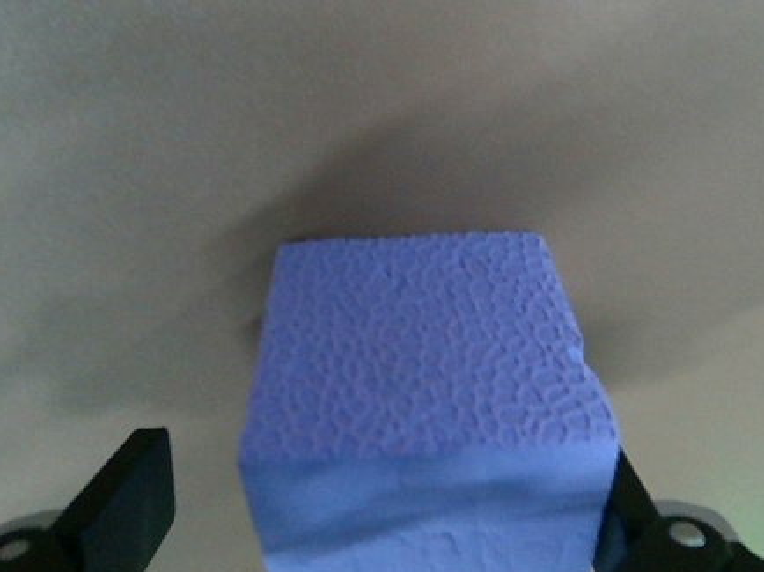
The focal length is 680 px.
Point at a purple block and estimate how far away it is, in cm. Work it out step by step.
Pixel: (428, 447)
Endpoints: (247, 418), (613, 418)
Size in the image = 613 - 247 = 366 px
Physical size ≈ 6.0 cm
Depth = focal length * physical size / size in the image = 680 * 6.0 / 366 = 11.1 cm
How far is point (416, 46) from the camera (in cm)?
13.0
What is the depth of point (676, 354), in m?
0.179
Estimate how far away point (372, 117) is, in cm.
13.7
